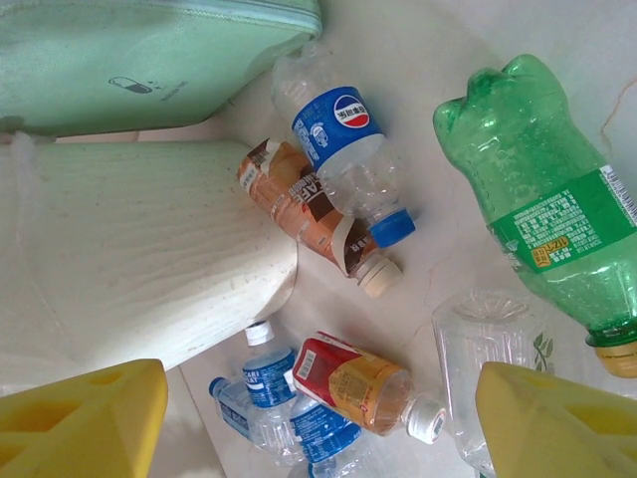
If the arm was aimed at the green soda bottle located at 537,189 but stopped at the red-labelled bottle located at 348,383, on which side of its target did it miss, left or right?
a) right b) left
b) left
Would moving the blue-labelled bottle located at 343,149 a bit to the left, as the camera sees it, bring it sideways closer to the green soda bottle located at 537,189?
a) yes b) no
b) no
In 'the green soda bottle located at 537,189 is ___ the camera than the blue-labelled bottle located at 343,149', which phrase, farther from or closer to, would make the sentence wrong?
a) closer to b) farther from
b) farther from
If something moved straight from the lens to each object at the same pace, which trip, to the green soda bottle located at 537,189 or the blue-labelled bottle located at 343,149, would be quicker?
a) the green soda bottle b) the blue-labelled bottle
a) the green soda bottle
